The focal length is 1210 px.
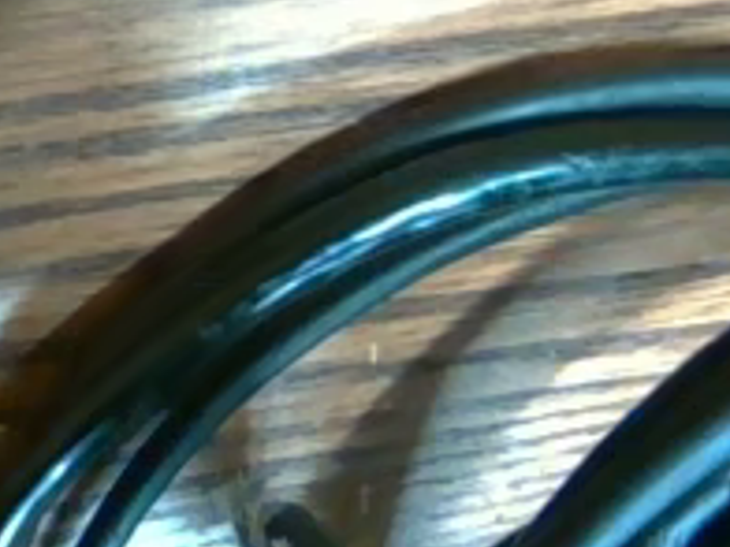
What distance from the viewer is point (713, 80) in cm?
9.8

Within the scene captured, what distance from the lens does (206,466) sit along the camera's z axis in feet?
0.331

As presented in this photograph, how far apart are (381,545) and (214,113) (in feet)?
0.155

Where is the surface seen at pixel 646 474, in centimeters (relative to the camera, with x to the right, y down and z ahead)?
(2.1, 1.5, 10.3)

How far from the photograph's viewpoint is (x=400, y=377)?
4.08 inches

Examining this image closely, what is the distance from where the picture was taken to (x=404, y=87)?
89 mm

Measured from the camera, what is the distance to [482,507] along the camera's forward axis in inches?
4.55

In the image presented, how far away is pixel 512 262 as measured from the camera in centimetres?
10.1

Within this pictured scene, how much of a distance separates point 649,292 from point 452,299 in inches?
0.71

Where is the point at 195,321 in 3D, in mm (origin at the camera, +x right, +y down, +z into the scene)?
(-12, 4, 89)

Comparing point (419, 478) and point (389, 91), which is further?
point (419, 478)

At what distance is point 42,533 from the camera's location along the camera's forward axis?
0.096m

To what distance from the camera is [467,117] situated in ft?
0.301

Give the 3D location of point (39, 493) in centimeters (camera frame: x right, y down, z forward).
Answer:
(-2.5, 1.7, 9.1)

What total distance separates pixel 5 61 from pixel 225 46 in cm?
1.5

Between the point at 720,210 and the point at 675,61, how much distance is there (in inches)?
0.60

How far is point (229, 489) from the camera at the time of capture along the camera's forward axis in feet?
0.339

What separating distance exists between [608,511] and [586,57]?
36 mm

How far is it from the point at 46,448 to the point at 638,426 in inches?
1.83

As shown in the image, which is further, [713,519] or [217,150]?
[713,519]
